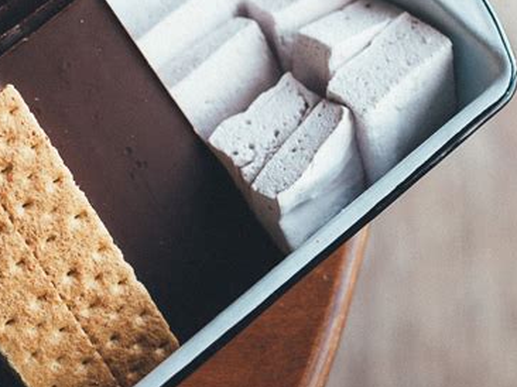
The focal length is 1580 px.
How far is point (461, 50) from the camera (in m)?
0.601
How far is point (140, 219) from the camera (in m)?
0.599
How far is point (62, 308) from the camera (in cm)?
57.6
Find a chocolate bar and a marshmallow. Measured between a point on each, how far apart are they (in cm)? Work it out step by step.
Chocolate bar: at (137, 161), depth ≈ 60.0 cm
Marshmallow: at (397, 91), depth ≈ 59.6 cm
Difference across the image ≈ 10.2 cm
Depth difference = 60.0 - 59.6 = 0.4 cm
Total distance = √(difference across the image² + depth difference²) = √(10.2² + 0.4²) = 10.2 cm
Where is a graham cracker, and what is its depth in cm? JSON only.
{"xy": [2, 283], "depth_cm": 56.9}
